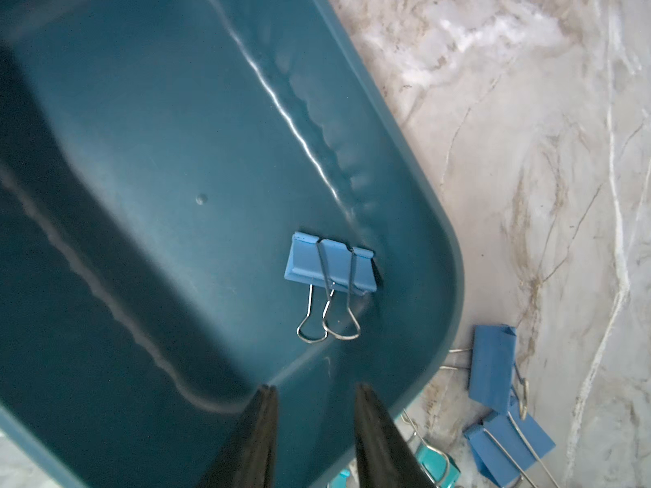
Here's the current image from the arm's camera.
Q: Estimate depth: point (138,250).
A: 0.143 metres
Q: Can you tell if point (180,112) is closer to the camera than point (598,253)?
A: Yes
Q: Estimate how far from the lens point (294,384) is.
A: 0.159 metres
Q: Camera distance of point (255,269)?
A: 0.160 metres
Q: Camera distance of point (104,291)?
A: 0.138 metres
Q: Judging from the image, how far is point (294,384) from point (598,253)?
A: 0.268 metres
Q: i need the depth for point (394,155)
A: 0.117 metres
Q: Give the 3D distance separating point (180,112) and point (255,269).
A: 0.090 metres
